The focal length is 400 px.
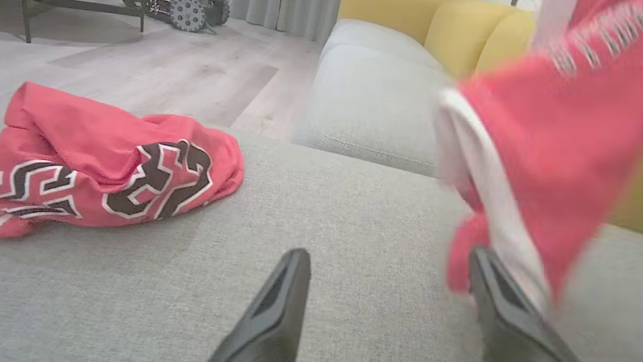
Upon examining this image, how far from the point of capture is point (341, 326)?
26.2 cm

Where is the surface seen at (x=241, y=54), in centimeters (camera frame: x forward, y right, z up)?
(256.6, -45.9, 73.8)

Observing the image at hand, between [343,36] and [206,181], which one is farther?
[343,36]

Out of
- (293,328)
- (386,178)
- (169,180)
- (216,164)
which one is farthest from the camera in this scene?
(386,178)

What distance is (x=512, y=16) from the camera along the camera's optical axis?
1503mm

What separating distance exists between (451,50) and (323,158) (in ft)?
5.718

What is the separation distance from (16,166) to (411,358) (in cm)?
27.4

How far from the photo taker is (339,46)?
1.596 meters

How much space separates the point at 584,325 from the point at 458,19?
2.076m

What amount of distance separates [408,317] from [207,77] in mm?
1892

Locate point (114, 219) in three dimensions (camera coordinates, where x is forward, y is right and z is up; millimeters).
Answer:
(291, -138, -27)

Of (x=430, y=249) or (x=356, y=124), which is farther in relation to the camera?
(x=356, y=124)

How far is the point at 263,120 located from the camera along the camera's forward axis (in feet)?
5.479

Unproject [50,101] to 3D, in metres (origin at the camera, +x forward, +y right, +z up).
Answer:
(0.301, -0.180, 0.052)

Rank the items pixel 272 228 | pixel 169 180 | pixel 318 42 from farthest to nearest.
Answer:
1. pixel 318 42
2. pixel 272 228
3. pixel 169 180

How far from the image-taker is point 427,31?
9.015 ft

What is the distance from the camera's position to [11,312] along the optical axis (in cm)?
23.6

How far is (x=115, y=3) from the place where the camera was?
2902mm

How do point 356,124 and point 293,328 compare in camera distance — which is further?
point 356,124

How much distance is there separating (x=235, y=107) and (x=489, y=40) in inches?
41.36

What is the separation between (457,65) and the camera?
6.060 ft

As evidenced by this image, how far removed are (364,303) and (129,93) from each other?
152.8cm

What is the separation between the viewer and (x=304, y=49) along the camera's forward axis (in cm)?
328.2
